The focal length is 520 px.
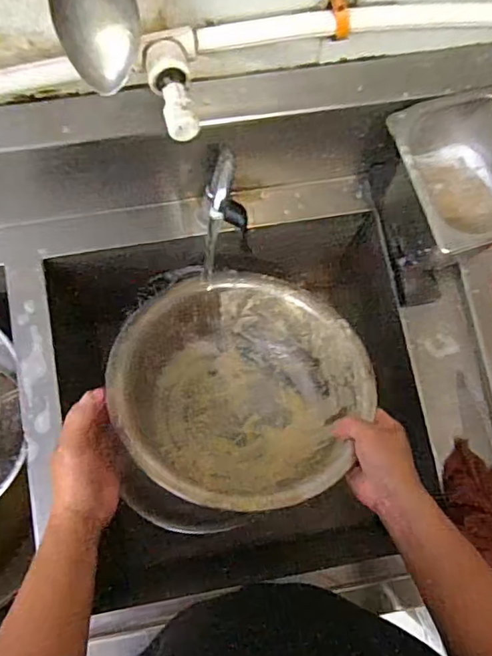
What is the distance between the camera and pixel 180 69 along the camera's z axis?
1.656 ft

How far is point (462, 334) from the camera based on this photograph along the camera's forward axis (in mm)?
708

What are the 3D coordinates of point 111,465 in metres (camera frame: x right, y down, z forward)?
(-0.146, 0.150, 0.541)

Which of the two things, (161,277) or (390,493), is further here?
(161,277)

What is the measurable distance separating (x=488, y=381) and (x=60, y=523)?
0.550 m

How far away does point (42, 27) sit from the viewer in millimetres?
502

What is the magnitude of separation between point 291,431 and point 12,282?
1.367 ft

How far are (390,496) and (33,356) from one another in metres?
0.467

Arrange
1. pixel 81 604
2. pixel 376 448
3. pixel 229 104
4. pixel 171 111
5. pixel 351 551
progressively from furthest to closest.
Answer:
1. pixel 351 551
2. pixel 229 104
3. pixel 376 448
4. pixel 171 111
5. pixel 81 604

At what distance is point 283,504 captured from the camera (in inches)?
20.76

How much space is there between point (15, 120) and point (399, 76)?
41.7 cm

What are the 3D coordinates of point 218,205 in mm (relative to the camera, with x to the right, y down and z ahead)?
(-29, -121, 551)

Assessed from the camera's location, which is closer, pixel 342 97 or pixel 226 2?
pixel 226 2

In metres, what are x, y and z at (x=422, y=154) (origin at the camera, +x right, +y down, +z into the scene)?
(0.221, -0.213, 0.695)

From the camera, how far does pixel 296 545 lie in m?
0.728

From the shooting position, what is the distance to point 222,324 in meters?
0.726

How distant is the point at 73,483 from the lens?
0.489m

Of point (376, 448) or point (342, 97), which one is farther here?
point (342, 97)

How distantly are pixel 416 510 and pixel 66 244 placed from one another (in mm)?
553

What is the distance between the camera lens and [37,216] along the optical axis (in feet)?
2.311

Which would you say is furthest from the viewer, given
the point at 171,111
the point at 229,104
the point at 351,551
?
the point at 351,551

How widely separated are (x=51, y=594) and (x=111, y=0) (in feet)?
1.614

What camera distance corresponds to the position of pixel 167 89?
19.83 inches
